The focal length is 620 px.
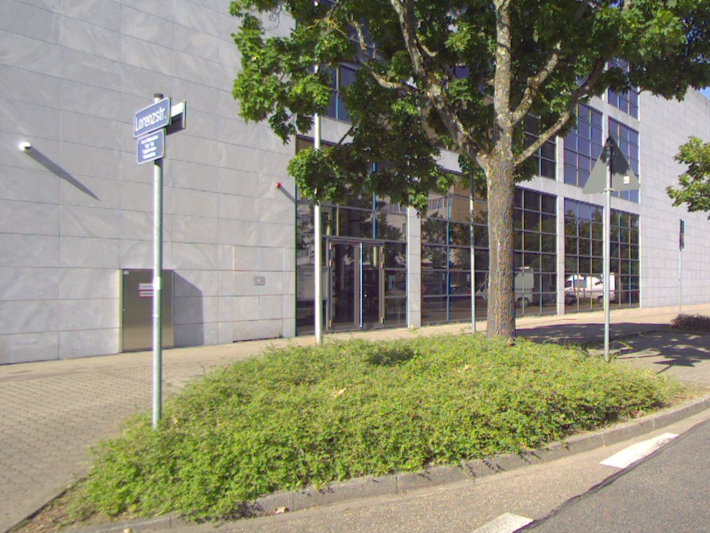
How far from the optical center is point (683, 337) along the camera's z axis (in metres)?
15.8

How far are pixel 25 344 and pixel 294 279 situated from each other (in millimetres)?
6474

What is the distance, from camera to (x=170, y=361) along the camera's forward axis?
35.5ft

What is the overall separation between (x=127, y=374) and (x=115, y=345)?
15.3ft

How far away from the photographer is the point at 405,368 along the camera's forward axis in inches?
268

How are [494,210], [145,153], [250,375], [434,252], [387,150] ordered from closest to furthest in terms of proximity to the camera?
1. [145,153]
2. [250,375]
3. [494,210]
4. [387,150]
5. [434,252]

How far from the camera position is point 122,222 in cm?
1395

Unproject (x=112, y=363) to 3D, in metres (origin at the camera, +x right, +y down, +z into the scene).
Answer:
(-3.91, 1.53, 10.91)

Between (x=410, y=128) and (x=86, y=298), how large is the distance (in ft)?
24.8

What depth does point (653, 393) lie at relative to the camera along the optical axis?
23.9ft

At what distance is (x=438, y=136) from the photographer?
1091 cm

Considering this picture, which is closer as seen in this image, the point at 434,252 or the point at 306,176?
the point at 306,176

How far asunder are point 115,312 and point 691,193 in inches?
622

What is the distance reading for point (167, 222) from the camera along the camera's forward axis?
14622 millimetres

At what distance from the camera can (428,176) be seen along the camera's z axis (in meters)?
10.4

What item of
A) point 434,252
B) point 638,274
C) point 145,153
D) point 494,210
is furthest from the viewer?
point 434,252

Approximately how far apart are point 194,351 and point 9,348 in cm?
323

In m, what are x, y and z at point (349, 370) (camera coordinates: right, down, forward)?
(-0.04, 1.02, 6.40)

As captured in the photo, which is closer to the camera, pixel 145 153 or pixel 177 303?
pixel 145 153

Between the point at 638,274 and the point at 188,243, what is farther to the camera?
the point at 638,274

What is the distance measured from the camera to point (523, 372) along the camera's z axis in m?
6.38

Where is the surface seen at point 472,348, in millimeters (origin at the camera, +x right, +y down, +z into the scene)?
(1462, 978, 7579)

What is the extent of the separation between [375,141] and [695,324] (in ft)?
42.4
